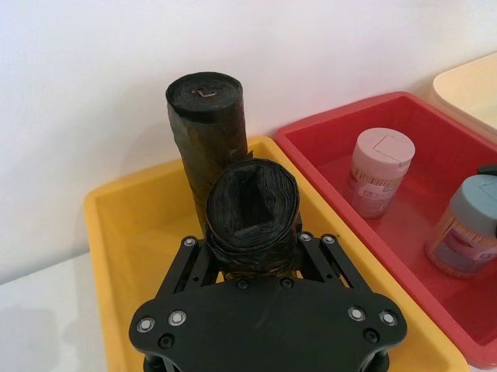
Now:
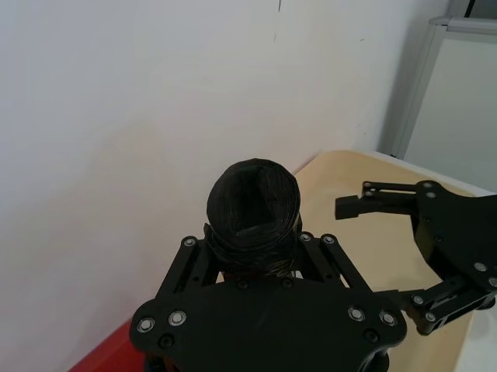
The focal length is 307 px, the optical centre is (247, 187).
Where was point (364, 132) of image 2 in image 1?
out of view
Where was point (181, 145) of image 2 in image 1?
out of view
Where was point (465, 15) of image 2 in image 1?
out of view
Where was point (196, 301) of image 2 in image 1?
on the gripper
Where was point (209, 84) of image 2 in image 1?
out of view
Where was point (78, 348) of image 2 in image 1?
[344, 95]
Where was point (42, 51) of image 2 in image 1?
out of view
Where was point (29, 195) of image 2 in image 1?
out of view
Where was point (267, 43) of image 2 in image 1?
out of view
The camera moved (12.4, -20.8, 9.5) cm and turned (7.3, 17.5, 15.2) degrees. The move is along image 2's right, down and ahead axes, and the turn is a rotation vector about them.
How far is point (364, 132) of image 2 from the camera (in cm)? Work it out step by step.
In image 1: out of view, so can't triangulate
Depth by eye ≈ 64.1 cm
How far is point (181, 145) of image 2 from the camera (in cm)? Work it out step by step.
In image 1: out of view, so can't triangulate
Depth by eye ≈ 27.5 cm
